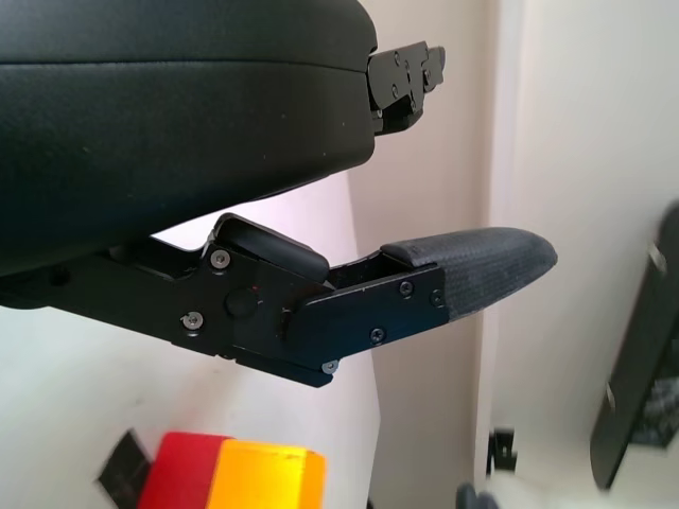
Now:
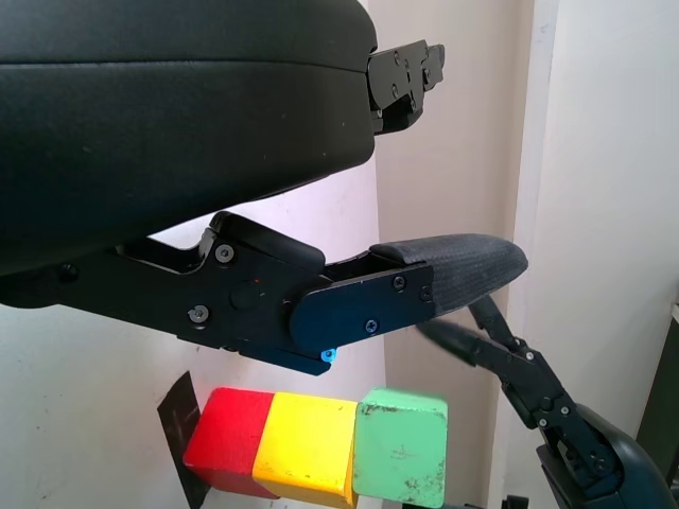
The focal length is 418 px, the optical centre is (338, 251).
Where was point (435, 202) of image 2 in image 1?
[411, 157]
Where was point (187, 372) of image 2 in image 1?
[131, 430]
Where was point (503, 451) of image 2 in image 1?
[488, 392]
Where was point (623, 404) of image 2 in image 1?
[601, 340]
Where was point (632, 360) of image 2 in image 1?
[611, 299]
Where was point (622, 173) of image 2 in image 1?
[602, 116]
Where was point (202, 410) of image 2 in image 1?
[152, 459]
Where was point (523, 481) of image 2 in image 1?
[509, 414]
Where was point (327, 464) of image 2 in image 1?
out of view
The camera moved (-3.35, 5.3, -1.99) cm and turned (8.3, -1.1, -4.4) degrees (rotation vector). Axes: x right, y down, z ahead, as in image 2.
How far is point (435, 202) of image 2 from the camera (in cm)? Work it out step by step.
Same point in image 1: (411, 157)
Lens distortion: small
Without the rotation = (411, 157) rotated by (-8.3, 1.1, 4.4) degrees = (422, 225)
Parallax in y = 225 − 202 = 23 px
Pixels from centre = 225 − 251 = -26 px
Depth = (focal length × move down − pixels from centre × move ahead) / parallax = (418 × 5.3 − (-26) × (-1.99)) / 23 = (2215.4 − 51.74) / 23 = 2163.66 / 23 = 94.1 cm
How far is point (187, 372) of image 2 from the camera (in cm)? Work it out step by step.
Same point in image 1: (131, 430)
Lens distortion: small
Without the rotation = (131, 430) rotated by (-8.3, 1.1, 4.4) degrees = (110, 487)
Parallax in y = 487 − 372 = 115 px
Pixels from centre = 487 − 251 = 236 px
Depth = (focal length × move down − pixels from centre × move ahead) / parallax = (418 × 5.3 − 236 × (-1.99)) / 115 = (2215.4 − (-469.64)) / 115 = 2685.04 / 115 = 23.3 cm
